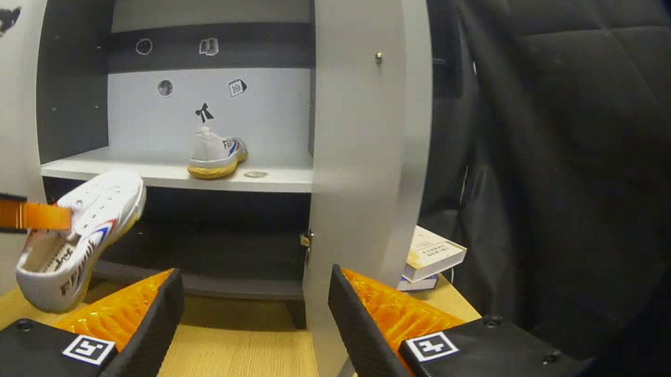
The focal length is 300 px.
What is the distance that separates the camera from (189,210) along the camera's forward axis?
2.017 feet

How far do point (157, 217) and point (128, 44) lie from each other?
48.6 cm

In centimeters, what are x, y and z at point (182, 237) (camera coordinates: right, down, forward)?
(-30.8, 12.4, 54.3)

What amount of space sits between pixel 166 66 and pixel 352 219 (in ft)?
1.929

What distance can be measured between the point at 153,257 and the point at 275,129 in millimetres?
400

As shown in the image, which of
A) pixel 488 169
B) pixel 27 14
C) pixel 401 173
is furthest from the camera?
pixel 488 169

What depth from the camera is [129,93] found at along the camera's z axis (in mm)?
521

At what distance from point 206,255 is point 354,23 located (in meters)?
0.483

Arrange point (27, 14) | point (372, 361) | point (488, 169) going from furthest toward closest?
point (488, 169) > point (27, 14) > point (372, 361)

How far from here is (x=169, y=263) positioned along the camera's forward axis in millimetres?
443

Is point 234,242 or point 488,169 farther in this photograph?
point 488,169

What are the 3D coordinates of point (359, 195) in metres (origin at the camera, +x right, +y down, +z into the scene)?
(0.017, 0.006, 0.200)

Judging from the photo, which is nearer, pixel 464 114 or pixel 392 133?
pixel 392 133

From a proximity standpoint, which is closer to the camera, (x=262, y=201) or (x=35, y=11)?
(x=35, y=11)

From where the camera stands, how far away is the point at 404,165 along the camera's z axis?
137 mm

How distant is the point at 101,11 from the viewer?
0.381m

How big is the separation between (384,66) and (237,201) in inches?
21.96

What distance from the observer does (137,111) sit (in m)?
0.540

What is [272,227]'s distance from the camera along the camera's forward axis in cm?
65.0

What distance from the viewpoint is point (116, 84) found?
503 mm

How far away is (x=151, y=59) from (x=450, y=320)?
72.1cm

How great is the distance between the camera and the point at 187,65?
532 millimetres

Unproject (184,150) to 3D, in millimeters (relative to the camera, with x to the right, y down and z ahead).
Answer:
(-340, -95, 597)
